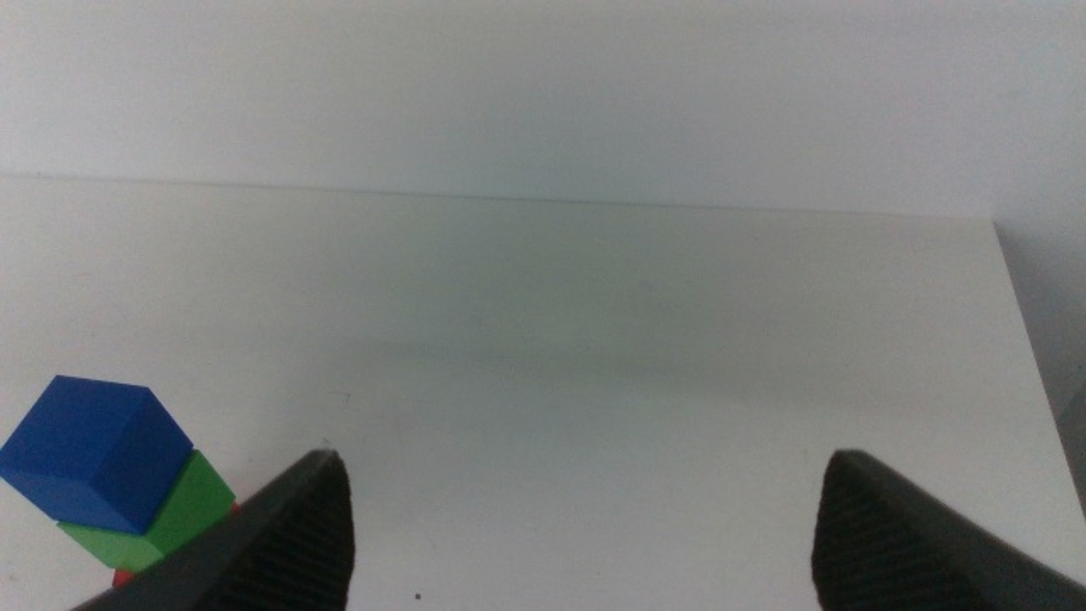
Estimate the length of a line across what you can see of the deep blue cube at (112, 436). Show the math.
Actual size ≈ 7.4 cm
Edges: (52, 516), (149, 389)
Apparent size = √((149 − 52)² + (516 − 389)²) = 160 px
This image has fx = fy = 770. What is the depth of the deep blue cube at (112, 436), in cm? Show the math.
Depth = focal length × actual size ÷ apparent size = 770 × 7.4 ÷ 160 = 35.6 cm
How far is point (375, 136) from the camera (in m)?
0.657
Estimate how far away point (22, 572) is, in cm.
45.7
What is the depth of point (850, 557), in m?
0.106
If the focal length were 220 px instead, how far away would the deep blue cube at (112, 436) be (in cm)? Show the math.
Depth = focal length × actual size ÷ apparent size = 220 × 7.4 ÷ 160 = 10.2 cm
